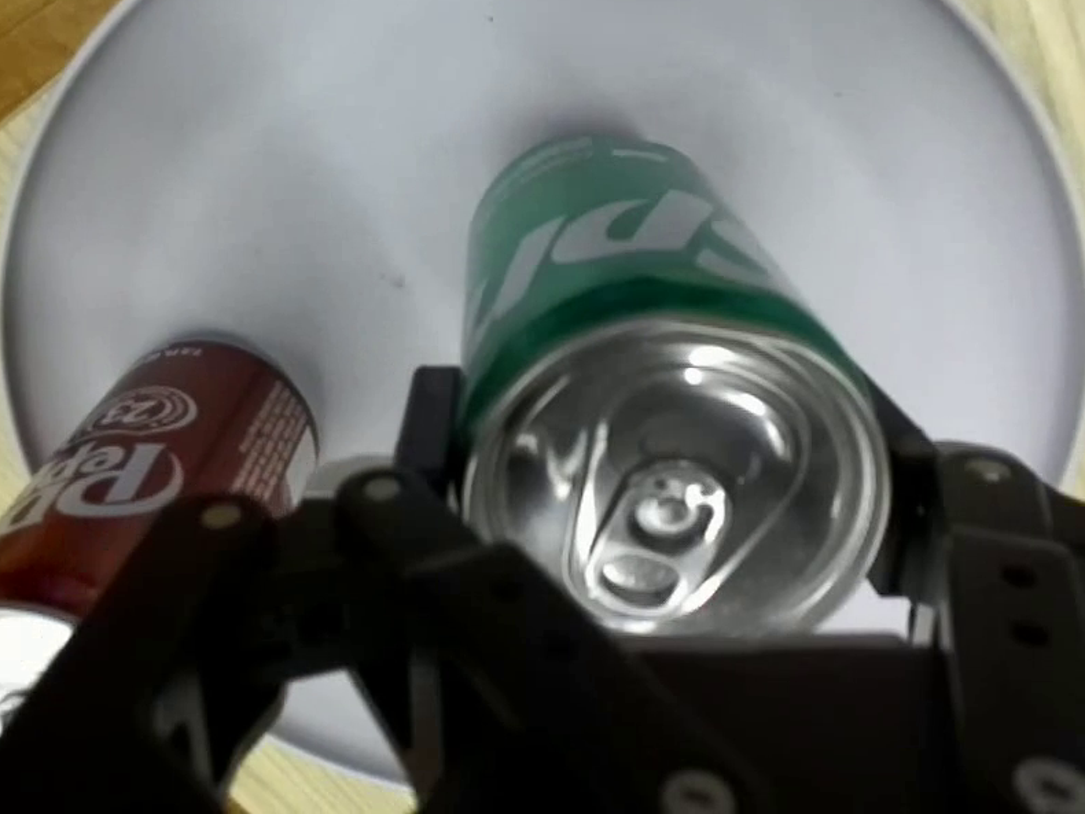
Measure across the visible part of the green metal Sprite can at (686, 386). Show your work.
Actual size ≈ 5.3 cm
Endpoints: (466, 382), (866, 391)
Size in pixels = √((866 - 466)² + (391 - 382)²) = 400 px
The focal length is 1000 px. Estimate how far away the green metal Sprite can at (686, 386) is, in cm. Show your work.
Depth = focal length × actual size / size in pixels = 1000 × 5.3 / 400 = 13.2 cm
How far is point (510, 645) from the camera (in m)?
0.085
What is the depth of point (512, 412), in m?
0.137
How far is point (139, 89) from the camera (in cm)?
23.0
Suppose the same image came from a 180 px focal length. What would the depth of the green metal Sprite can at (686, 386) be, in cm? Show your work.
Depth = focal length × actual size / size in pixels = 180 × 5.3 / 400 = 2.4 cm
